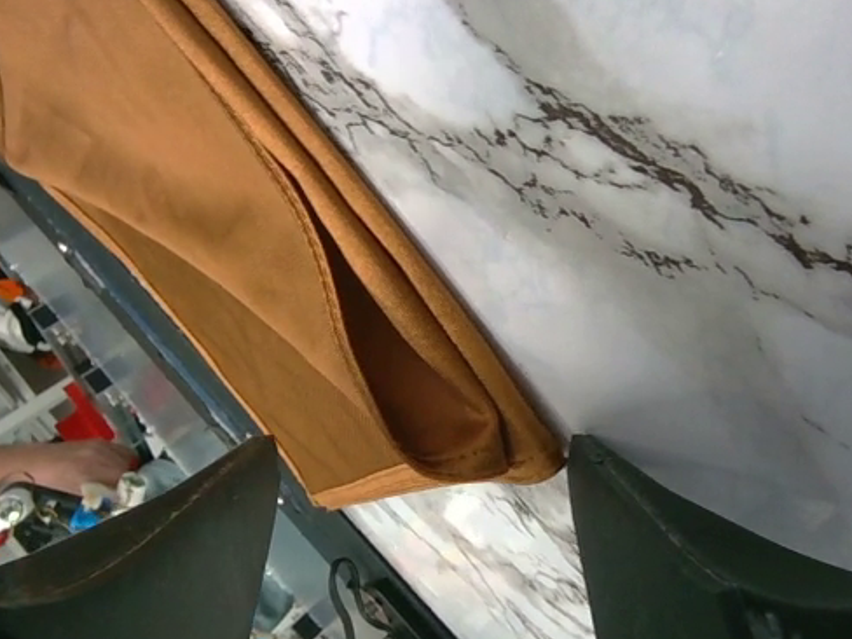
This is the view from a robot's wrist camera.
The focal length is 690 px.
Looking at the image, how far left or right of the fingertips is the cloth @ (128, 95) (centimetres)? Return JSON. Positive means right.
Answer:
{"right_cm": -9.0}
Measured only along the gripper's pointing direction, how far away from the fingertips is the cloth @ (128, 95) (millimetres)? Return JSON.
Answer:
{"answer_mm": 112}
